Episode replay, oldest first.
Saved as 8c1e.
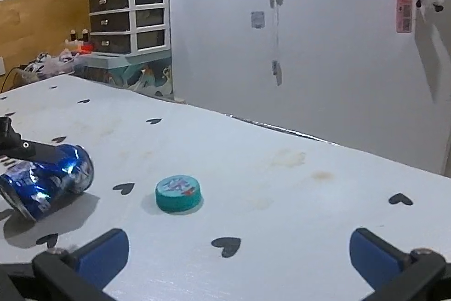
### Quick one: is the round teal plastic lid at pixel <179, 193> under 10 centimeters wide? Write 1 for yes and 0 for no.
1

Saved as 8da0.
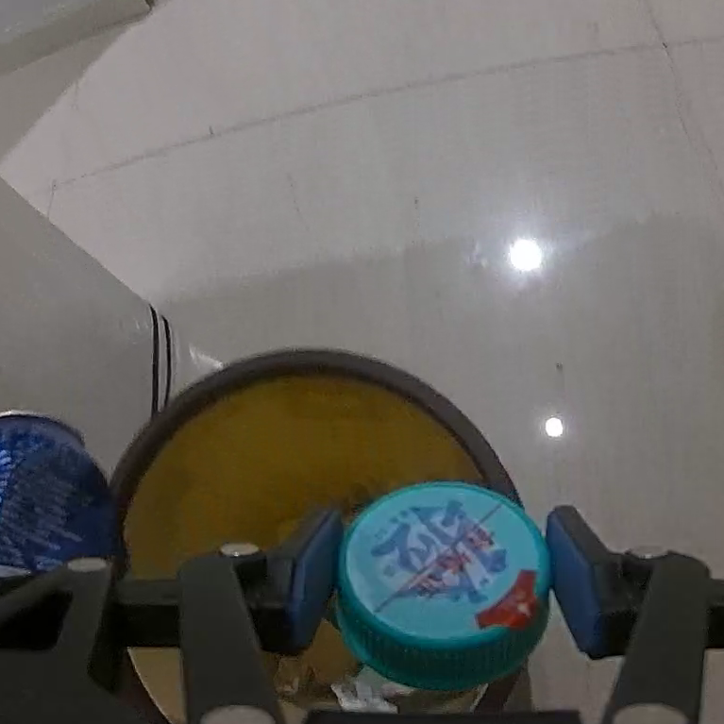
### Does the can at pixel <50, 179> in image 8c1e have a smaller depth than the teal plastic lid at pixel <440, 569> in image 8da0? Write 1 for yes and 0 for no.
0

